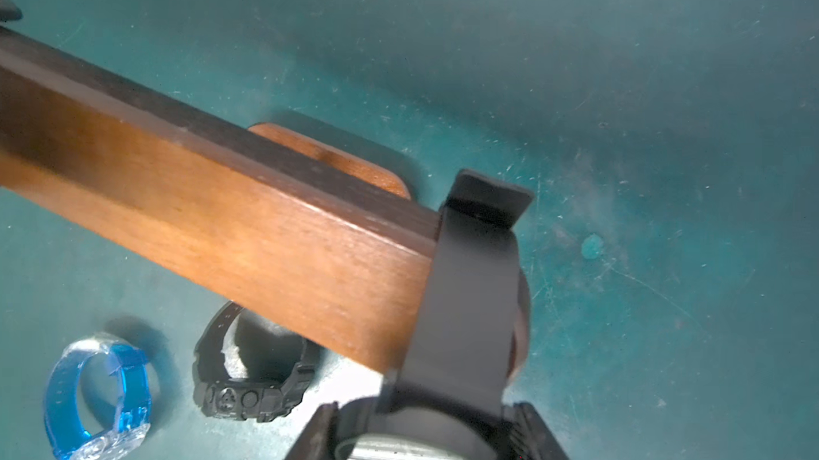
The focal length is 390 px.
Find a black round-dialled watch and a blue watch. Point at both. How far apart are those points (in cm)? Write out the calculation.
Black round-dialled watch: pixel (228, 396), depth ~ 21.7 cm
Blue watch: pixel (86, 451), depth ~ 23.9 cm
Offset across the image ~ 10.8 cm
Depth offset = 23.9 - 21.7 = 2.2 cm
Total distance = sqrt(offset across the image**2 + depth offset**2) = sqrt(10.8**2 + 2.2**2) = 11.0 cm
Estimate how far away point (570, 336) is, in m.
0.25
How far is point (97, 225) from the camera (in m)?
0.13
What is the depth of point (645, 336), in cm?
24.1
